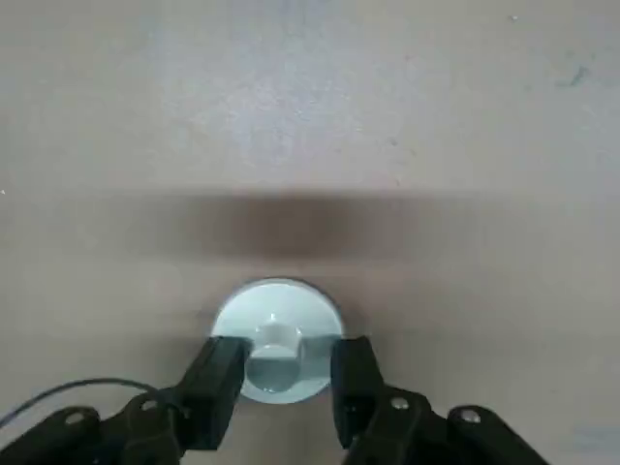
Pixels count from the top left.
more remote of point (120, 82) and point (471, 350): Point (471, 350)
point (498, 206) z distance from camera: 167 millimetres
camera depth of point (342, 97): 157 millimetres
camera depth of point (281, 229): 166 millimetres
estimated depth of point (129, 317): 172 millimetres
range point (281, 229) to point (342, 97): 62 millimetres
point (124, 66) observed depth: 152 millimetres
